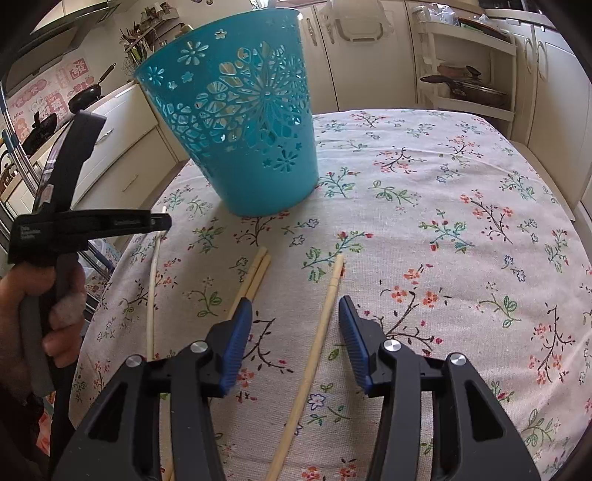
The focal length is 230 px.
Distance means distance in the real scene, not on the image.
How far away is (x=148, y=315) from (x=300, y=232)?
5.72 inches

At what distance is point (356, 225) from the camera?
0.533ft

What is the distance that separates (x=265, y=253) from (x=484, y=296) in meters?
0.155

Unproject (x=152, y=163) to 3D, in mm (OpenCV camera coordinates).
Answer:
(-897, -528, 1142)

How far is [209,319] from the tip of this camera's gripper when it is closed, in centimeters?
6.3

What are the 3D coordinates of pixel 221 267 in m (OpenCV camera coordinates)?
(-0.058, 0.015, 0.170)

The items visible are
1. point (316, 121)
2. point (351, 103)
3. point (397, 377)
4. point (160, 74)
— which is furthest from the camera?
point (351, 103)

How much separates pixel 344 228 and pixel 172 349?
0.499 feet

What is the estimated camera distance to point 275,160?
155 mm

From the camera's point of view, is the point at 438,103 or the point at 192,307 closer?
the point at 192,307

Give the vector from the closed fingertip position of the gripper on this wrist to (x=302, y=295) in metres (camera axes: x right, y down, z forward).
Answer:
(0.003, -0.007, 0.010)

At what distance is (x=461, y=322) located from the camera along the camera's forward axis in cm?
9.8

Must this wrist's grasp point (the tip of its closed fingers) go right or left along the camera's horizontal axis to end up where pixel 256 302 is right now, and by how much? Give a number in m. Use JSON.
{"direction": "left", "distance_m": 0.027}

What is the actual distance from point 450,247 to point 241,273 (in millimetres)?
149

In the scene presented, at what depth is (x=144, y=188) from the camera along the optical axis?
1.117 meters

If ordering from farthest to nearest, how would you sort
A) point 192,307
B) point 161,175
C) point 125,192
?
point 161,175 → point 125,192 → point 192,307

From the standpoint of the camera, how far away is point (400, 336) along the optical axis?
106 millimetres

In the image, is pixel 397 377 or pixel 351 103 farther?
pixel 351 103

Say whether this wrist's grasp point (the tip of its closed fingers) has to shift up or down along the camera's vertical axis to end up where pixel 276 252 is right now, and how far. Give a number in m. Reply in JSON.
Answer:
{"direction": "up", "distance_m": 0.033}

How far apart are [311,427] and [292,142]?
7.07 inches

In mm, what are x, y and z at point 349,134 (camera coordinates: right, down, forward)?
(66, -142, 255)

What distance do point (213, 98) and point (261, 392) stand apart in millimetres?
169

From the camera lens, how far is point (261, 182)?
0.166 m

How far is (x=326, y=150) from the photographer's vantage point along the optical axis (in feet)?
0.794

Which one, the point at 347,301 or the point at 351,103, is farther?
the point at 351,103

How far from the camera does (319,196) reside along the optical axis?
0.637 feet

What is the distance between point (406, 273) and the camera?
0.129m
